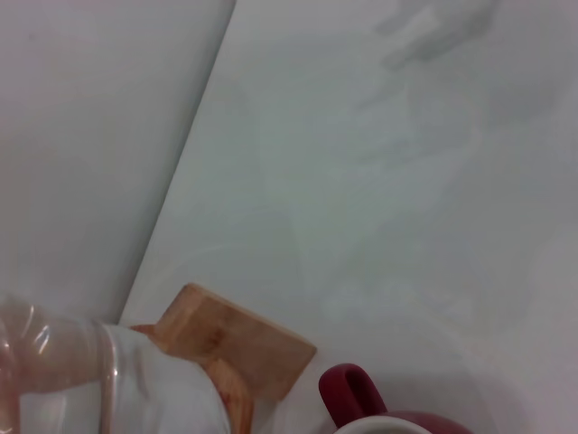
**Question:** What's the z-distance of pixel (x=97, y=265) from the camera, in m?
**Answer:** about 0.434 meters

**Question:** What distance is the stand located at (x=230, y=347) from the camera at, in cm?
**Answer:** about 28.3 centimeters

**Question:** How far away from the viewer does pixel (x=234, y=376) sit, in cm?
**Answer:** about 27.4 centimeters

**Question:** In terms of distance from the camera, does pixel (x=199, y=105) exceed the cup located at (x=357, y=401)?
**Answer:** yes

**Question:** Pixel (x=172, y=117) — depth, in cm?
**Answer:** about 48.5 centimeters

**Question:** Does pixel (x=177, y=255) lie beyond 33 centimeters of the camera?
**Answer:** yes

